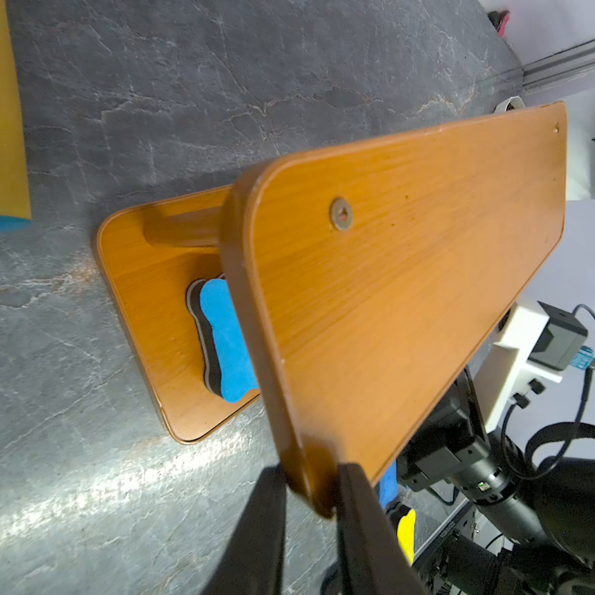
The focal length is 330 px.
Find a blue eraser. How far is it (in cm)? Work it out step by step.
Position in the image: (229, 368)
Endpoints: (199, 279), (237, 401)
Span in the image = √((237 − 199)² + (401 − 279)²) = 128 px
Physical span ≈ 7.1 cm
Depth = focal length × physical span / span in the image = 330 × 7.1 / 128 = 18.3 cm
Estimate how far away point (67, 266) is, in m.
0.165
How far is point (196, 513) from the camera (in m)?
0.221
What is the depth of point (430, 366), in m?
0.126
